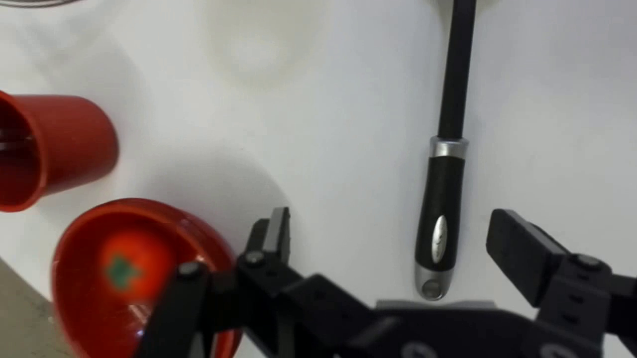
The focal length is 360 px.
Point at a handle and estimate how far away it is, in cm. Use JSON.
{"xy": [440, 214], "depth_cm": 25.8}
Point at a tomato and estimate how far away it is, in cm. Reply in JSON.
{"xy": [135, 264], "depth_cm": 28.6}
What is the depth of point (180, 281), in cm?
10.1
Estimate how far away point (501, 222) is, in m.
0.151
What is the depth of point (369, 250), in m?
0.304
